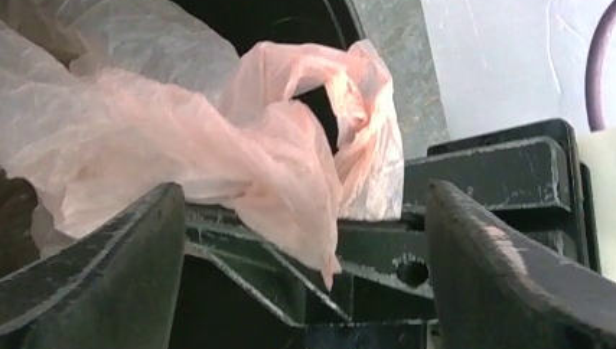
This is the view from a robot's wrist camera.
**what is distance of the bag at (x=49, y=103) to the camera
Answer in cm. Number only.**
18.7

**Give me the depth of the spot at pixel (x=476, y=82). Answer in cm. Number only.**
79.9

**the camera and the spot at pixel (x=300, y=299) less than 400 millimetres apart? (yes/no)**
yes

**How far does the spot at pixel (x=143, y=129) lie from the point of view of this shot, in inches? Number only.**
6.8

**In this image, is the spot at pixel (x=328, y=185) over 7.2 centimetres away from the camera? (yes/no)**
yes

